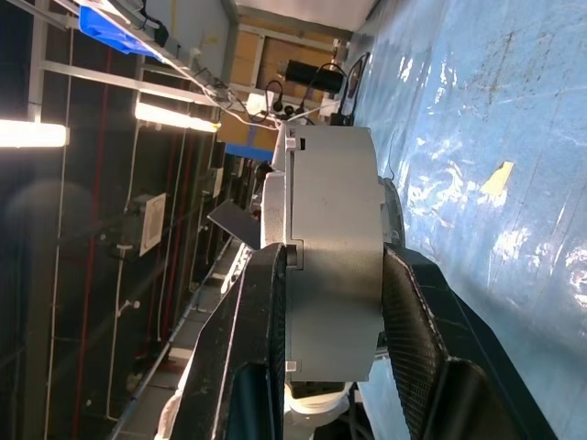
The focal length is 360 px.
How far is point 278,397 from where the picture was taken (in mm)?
64

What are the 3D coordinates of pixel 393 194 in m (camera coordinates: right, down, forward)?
(0.036, -0.009, 0.124)

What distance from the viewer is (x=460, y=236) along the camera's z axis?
0.866 ft

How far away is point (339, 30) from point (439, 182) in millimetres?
1022

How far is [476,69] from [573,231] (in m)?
0.186

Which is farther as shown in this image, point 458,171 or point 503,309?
point 458,171

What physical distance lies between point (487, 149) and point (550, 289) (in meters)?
0.119

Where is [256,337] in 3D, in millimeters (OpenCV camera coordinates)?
(-6, 20, 63)

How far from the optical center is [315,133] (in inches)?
4.28

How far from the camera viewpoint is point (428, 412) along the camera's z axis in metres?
0.065

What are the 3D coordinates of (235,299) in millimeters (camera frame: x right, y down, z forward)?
(-11, 15, 72)

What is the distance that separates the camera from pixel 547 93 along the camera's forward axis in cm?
20.7

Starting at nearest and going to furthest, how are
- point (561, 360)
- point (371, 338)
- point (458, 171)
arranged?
1. point (371, 338)
2. point (561, 360)
3. point (458, 171)

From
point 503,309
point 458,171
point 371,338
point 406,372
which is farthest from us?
point 458,171

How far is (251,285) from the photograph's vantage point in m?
0.074

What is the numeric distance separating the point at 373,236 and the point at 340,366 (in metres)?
0.041

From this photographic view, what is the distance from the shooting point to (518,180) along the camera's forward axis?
8.43 inches

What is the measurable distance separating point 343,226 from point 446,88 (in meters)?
0.320

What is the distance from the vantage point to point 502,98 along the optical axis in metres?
0.253

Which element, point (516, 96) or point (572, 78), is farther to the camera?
point (516, 96)

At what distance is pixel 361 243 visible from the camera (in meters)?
0.091

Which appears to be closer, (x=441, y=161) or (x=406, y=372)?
(x=406, y=372)

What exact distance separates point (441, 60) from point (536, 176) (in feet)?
0.743
